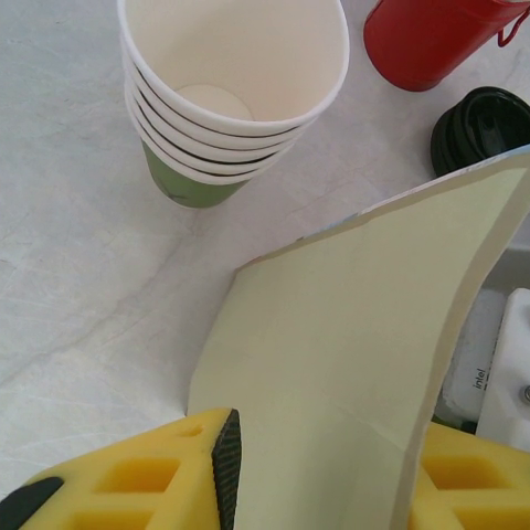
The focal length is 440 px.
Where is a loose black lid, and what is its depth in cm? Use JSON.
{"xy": [489, 127], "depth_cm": 36.6}
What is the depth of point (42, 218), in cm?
28.6
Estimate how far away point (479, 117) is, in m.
0.36
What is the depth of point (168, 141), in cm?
19.3
